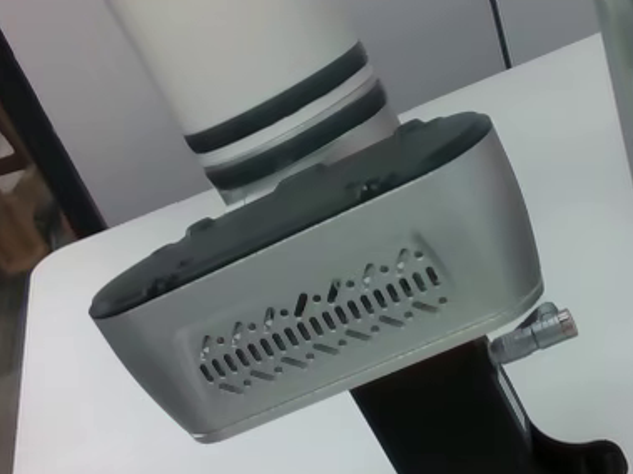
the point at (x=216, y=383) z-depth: 23.9 centimetres.
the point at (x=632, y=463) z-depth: 42.7 centimetres.
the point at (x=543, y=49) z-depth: 91.9 centimetres.
